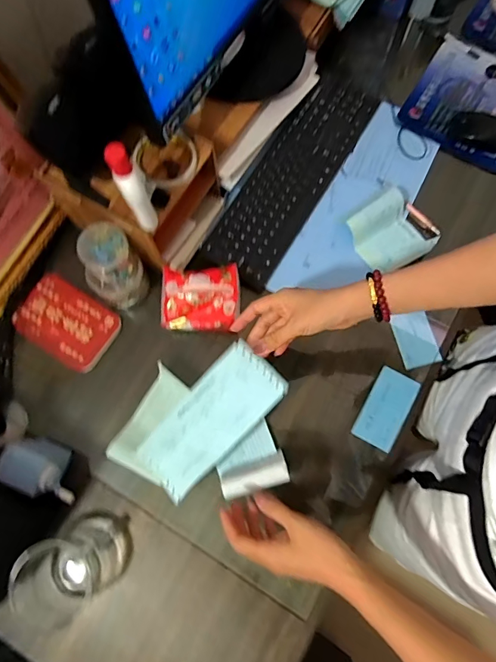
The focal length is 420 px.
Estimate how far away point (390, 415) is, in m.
0.639
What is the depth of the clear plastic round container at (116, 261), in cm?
64.8
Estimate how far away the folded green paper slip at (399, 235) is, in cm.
69.2
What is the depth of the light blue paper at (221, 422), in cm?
54.6
